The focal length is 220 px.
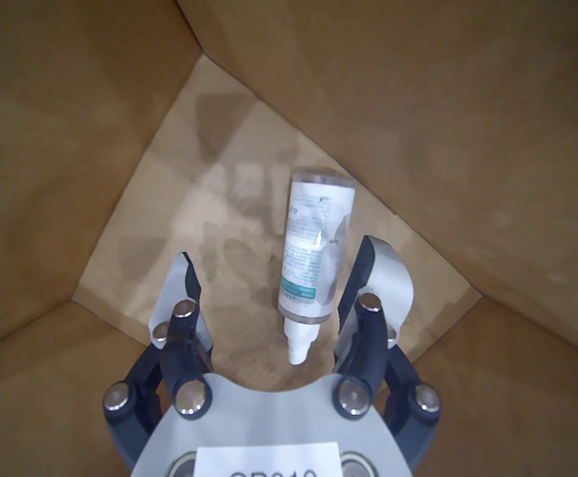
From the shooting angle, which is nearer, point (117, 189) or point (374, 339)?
point (374, 339)

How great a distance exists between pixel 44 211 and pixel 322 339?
20.9 cm

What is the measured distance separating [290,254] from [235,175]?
7.1 centimetres

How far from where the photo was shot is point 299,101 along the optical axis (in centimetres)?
10.8

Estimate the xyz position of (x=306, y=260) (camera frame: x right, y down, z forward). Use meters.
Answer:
(0.015, 0.013, 0.133)

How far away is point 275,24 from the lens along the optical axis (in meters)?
0.065

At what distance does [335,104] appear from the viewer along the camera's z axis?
87mm

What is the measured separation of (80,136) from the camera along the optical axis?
9.6 cm

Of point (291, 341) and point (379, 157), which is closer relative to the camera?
point (379, 157)

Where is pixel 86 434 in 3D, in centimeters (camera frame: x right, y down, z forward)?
(-11.7, 11.6, 12.2)

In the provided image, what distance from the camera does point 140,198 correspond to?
16.2 cm

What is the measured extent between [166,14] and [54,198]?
10.6cm

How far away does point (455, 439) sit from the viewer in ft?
0.464

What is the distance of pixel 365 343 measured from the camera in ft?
0.230

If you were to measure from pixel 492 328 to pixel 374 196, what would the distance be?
0.145 meters

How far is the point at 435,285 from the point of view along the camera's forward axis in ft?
0.598

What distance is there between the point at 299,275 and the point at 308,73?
0.103m

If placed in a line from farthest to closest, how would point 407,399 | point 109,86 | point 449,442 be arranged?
point 449,442 > point 109,86 > point 407,399

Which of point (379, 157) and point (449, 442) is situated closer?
point (379, 157)

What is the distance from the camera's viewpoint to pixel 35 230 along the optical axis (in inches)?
4.20

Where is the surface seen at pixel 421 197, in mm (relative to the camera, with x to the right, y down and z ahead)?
(72, -22, 108)

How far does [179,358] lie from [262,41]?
11.7 centimetres

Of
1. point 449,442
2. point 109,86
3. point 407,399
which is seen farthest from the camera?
point 449,442
